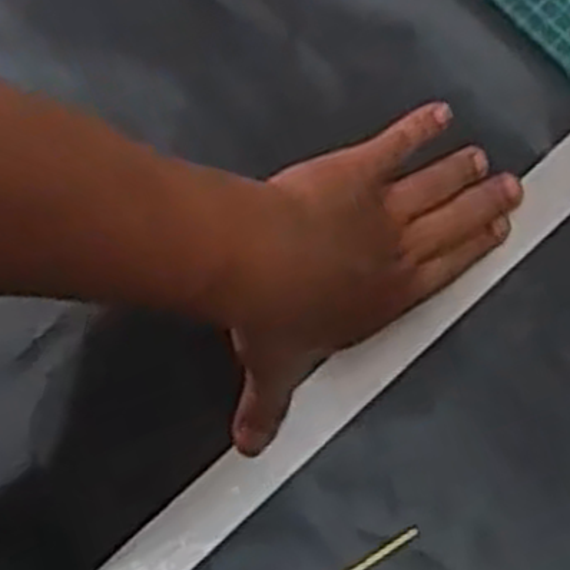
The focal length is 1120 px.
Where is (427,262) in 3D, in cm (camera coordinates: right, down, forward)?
(6.4, -1.0, 50.2)

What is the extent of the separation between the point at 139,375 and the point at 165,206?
0.19 m

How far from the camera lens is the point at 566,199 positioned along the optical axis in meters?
0.54

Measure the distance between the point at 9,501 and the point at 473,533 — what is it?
215 mm

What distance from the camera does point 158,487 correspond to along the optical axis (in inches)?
20.72

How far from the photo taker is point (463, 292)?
1.766ft

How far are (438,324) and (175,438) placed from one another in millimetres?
136

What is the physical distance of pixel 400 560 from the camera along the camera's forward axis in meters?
0.51

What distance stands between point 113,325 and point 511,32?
25.1 cm

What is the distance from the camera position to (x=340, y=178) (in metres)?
0.46

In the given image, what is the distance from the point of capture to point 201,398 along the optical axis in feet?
1.74

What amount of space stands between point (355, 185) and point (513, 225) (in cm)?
12.1

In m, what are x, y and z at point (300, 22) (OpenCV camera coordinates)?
(0.008, -0.134, 0.562)

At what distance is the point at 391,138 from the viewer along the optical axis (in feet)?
1.63

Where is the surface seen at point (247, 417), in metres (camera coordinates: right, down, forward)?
(-0.017, 0.059, 0.507)

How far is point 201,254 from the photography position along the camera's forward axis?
376 mm

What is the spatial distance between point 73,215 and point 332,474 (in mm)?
227

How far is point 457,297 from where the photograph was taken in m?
0.54
